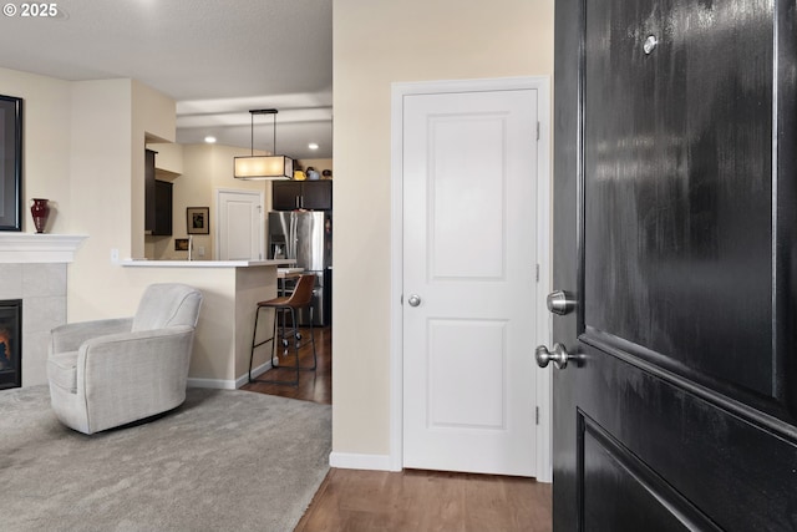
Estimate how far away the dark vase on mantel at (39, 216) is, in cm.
374.6
